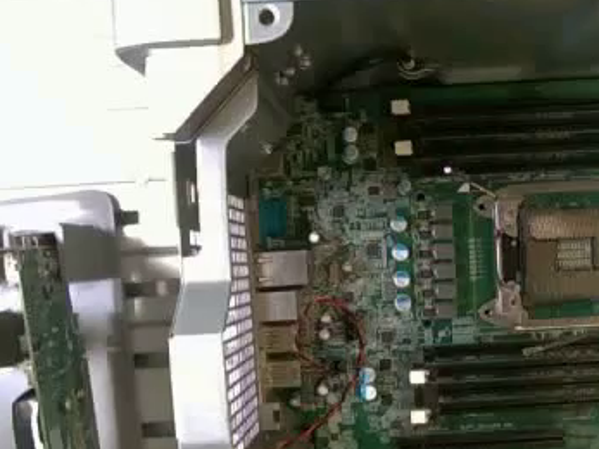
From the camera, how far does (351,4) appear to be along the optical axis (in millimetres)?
225

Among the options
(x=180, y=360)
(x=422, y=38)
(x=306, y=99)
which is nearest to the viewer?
(x=180, y=360)

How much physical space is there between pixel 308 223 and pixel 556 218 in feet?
0.430

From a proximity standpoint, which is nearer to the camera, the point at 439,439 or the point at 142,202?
the point at 439,439

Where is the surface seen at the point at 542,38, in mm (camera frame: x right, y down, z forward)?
(102, -78, 283)

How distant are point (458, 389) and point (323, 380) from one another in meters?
0.071

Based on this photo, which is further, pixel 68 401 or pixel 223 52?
pixel 68 401

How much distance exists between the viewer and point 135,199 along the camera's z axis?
15.75 inches

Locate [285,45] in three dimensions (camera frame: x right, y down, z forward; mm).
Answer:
(-4, -64, 257)

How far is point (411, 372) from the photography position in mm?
335

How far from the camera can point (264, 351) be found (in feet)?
1.130

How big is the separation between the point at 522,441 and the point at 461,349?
0.193 feet

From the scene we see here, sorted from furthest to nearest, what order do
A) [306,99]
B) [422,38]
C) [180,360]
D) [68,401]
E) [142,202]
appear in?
[142,202]
[306,99]
[68,401]
[422,38]
[180,360]

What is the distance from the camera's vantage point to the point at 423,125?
353 mm

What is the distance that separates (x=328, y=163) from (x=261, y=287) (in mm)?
77

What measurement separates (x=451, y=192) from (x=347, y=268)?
68 mm

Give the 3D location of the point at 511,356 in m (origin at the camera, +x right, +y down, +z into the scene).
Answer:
(0.112, 0.069, 0.343)

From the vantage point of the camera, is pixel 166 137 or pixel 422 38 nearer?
pixel 166 137

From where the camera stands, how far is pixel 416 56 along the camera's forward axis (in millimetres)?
317

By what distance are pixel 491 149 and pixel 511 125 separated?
1.7 cm

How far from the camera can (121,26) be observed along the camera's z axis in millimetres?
227

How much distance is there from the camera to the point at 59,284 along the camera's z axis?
34.9 cm

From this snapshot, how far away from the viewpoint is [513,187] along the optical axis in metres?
0.349
